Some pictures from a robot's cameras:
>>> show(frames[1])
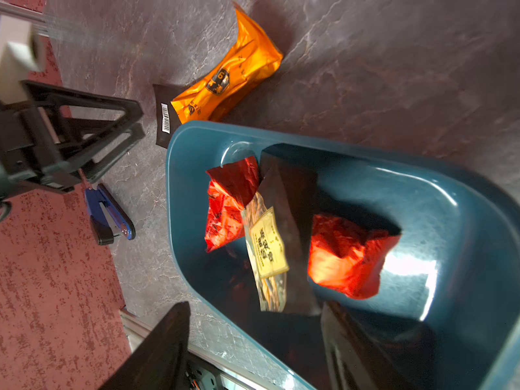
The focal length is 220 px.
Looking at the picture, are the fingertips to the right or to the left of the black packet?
Right
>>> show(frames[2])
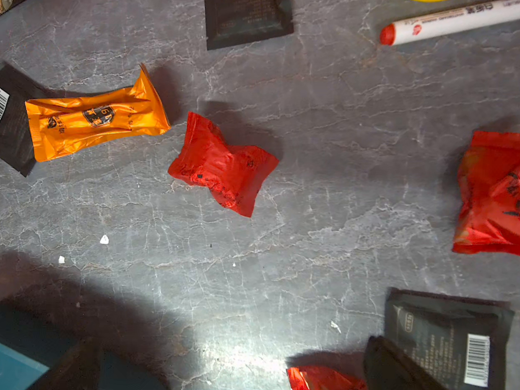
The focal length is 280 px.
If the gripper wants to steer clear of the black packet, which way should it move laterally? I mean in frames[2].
Left
